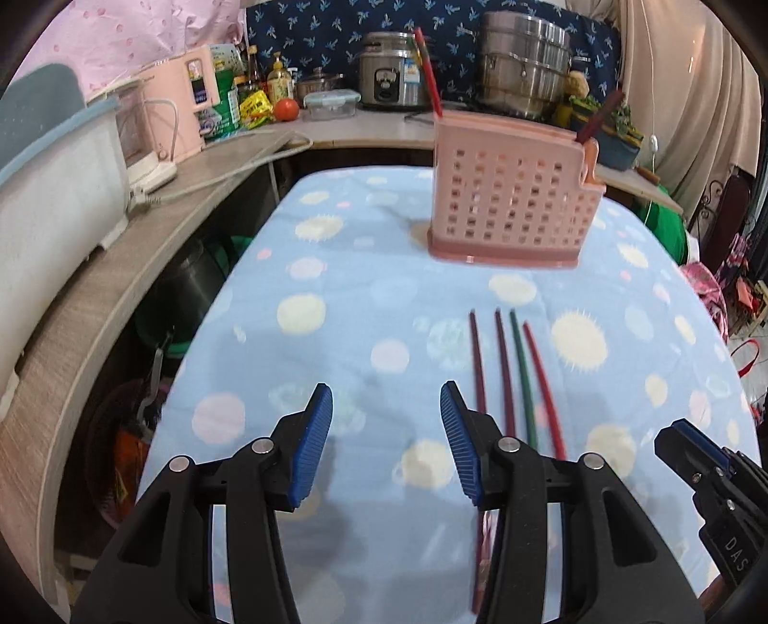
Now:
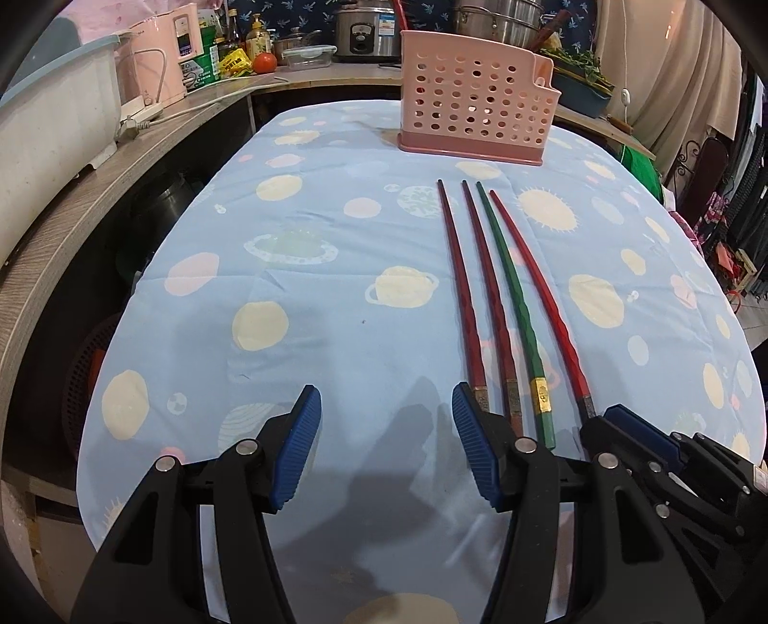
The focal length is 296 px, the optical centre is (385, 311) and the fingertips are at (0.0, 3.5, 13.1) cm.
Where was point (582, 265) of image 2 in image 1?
[604, 411]
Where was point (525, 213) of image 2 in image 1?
[556, 351]
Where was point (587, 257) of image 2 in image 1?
[611, 398]
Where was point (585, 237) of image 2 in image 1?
[612, 371]
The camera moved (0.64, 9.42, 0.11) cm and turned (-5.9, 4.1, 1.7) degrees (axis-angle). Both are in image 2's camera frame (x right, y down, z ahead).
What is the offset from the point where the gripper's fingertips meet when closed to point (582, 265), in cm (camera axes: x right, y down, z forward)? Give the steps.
In image 1: (604, 411)
Lens distortion: too large to triangulate
Estimated depth ≈ 19.8 cm
Right of the camera ≈ 15.9 cm
Down from the camera ≈ -3.7 cm
Offset = (right, down, depth) - fingertips = (15.9, -3.7, 19.8) - (0.0, 3.5, 13.1) = (15.9, -7.2, 6.7) cm
Between the fingers? no
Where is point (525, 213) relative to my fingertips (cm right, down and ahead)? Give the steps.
In image 1: (556, 351)
Lens distortion: too large to triangulate
Estimated depth ≈ 23.3 cm
Right of the camera ≈ 12.5 cm
Down from the camera ≈ -8.8 cm
Offset = (right, down, depth) - fingertips = (12.5, -8.8, 23.3) - (0.0, 3.5, 13.1) = (12.5, -12.3, 10.2) cm
Between the fingers? no
